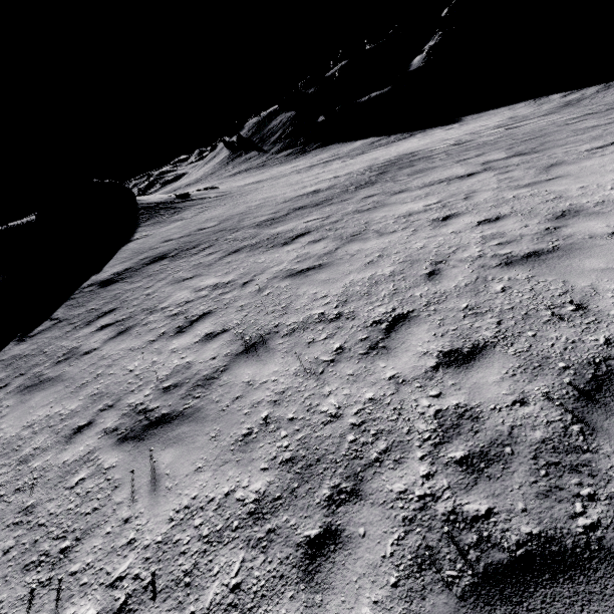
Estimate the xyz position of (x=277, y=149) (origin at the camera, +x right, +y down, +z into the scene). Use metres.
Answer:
(-5.00, -26.36, 54.17)

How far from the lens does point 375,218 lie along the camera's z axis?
8800 mm

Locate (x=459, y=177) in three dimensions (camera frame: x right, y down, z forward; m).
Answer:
(4.89, -4.15, 10.29)

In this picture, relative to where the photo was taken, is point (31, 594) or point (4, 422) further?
point (4, 422)

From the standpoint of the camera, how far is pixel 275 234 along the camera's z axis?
34.5 ft

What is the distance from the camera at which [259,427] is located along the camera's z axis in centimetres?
359

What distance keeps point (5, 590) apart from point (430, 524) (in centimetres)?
384

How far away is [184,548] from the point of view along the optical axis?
107 inches

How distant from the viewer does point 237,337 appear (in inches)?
216

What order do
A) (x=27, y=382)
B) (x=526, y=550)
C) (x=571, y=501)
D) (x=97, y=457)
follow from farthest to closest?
1. (x=27, y=382)
2. (x=97, y=457)
3. (x=571, y=501)
4. (x=526, y=550)

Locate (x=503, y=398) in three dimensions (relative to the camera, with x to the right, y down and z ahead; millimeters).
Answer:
(1801, 844, 2939)

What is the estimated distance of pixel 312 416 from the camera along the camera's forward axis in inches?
137

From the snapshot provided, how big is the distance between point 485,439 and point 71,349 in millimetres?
8567

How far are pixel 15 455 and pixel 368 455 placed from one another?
5186 millimetres

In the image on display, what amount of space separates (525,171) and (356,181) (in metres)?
7.55

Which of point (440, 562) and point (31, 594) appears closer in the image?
point (440, 562)

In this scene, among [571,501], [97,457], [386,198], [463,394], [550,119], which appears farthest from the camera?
[550,119]

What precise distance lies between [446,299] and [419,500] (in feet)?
9.19

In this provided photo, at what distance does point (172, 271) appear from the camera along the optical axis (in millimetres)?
10562

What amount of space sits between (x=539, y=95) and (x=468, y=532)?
132ft

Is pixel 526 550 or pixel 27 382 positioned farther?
pixel 27 382

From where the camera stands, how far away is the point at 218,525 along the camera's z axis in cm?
278

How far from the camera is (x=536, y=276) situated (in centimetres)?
430
